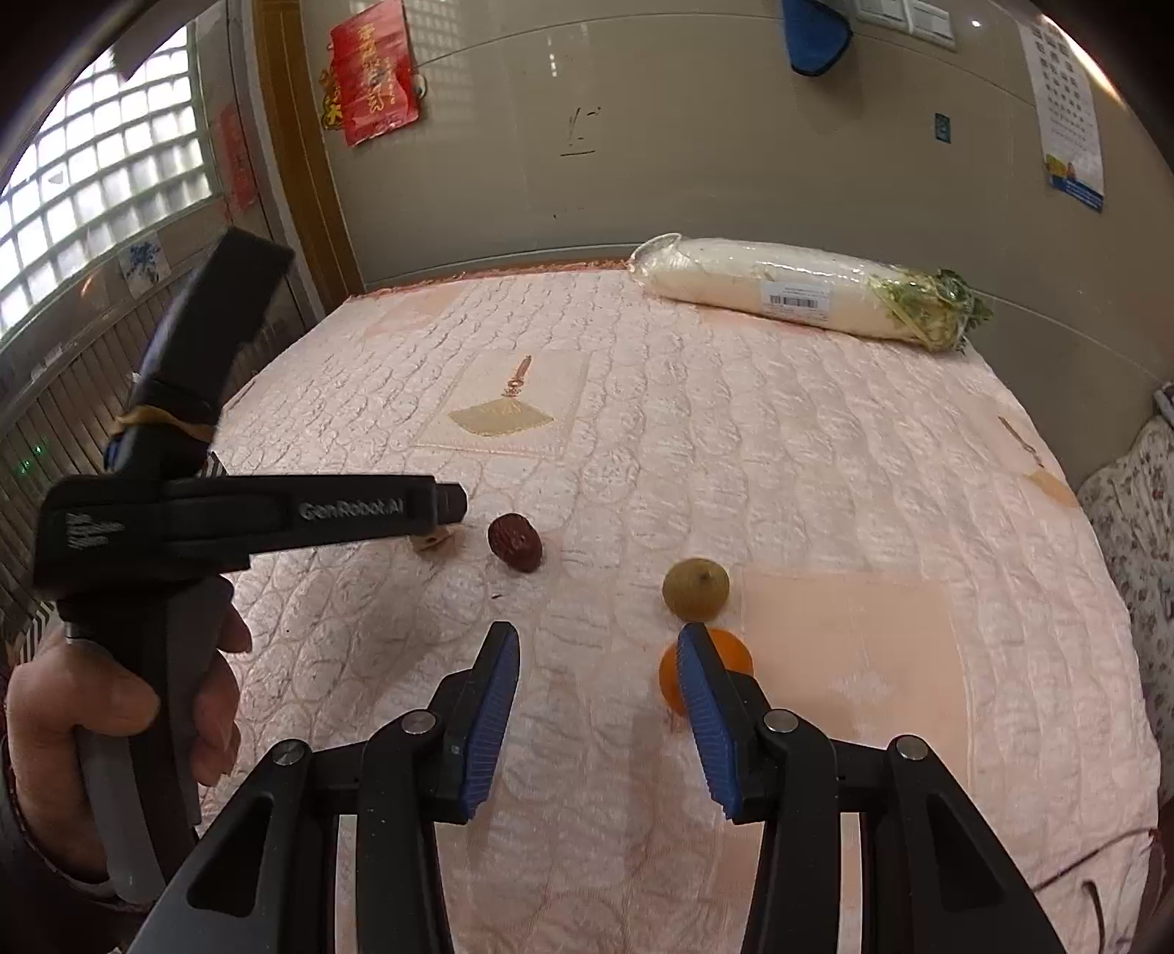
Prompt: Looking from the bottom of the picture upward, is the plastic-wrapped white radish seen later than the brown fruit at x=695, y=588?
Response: yes

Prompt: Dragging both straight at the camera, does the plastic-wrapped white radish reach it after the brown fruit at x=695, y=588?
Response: yes

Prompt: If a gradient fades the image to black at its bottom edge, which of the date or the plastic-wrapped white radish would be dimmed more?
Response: the date

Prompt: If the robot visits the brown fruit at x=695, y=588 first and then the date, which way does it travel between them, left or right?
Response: left

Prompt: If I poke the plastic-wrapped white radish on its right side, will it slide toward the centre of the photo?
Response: yes

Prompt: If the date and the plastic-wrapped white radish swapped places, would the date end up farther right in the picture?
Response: yes

